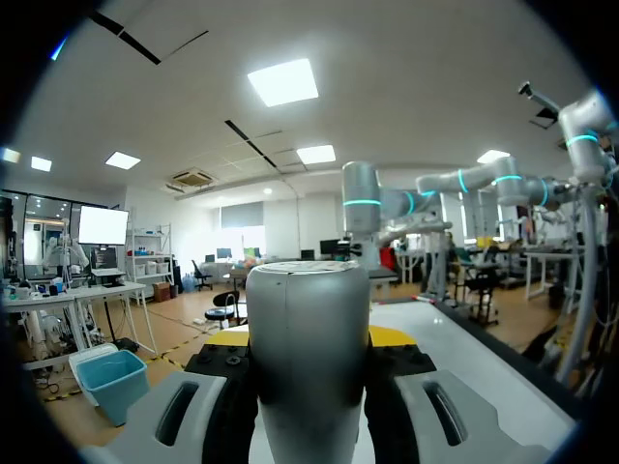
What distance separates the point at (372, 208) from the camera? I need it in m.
It's about 0.503 m away.
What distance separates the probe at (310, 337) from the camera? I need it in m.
It's about 0.067 m away.
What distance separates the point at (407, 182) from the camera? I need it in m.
It's about 4.571 m away.
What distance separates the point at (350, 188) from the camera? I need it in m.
It's about 0.510 m away.
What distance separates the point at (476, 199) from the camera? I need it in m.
It's about 3.722 m away.
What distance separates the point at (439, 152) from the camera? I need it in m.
It's about 3.071 m away.
